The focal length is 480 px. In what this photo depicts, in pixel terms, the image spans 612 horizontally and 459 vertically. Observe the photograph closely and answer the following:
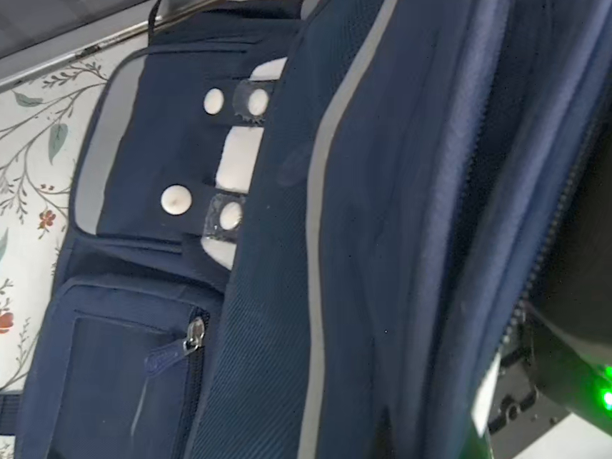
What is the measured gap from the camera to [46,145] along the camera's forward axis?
456 mm

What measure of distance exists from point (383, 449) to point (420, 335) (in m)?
0.021

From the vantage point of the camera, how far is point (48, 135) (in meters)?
0.458

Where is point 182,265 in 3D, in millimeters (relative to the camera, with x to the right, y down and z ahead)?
(-70, 18, 323)

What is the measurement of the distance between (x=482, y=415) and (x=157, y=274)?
0.281m

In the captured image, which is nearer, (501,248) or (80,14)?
(501,248)

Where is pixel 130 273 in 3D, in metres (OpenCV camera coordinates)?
(-0.103, 0.022, 0.341)

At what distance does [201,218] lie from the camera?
31.8 cm

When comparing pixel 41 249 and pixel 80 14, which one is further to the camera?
pixel 80 14

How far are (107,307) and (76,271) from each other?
37 mm

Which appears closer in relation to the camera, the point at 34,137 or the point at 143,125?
the point at 143,125

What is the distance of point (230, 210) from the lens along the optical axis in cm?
30.7

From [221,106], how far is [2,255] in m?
0.233

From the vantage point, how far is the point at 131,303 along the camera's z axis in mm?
335

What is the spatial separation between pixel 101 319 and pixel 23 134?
21.1 centimetres

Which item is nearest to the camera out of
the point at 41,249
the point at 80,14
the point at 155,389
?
the point at 155,389

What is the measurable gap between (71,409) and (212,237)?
11.9 centimetres

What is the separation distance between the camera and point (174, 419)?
317mm

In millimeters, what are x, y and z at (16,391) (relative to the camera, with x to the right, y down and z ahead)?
(-198, 103, 423)

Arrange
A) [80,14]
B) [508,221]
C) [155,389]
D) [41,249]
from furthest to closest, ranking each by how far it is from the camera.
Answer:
[80,14] → [41,249] → [155,389] → [508,221]

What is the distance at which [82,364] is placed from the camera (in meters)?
0.332

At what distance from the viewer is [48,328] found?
1.140ft

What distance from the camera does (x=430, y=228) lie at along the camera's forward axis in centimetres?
7.3
